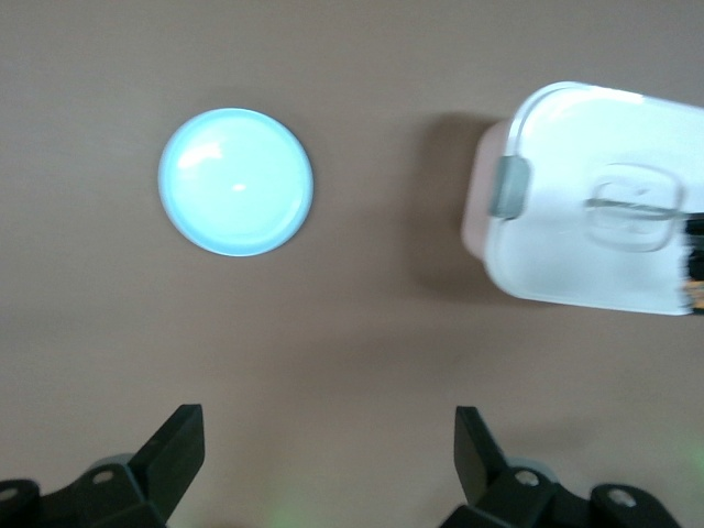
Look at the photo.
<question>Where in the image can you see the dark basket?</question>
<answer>No dark basket in view</answer>
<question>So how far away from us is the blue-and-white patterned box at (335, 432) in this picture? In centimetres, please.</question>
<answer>Blue-and-white patterned box not visible</answer>
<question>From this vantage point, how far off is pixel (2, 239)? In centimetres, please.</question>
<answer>53.2 cm</answer>
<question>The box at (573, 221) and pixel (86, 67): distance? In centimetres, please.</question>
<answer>59.9 cm</answer>
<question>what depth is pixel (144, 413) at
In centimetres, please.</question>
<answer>60.6 cm</answer>
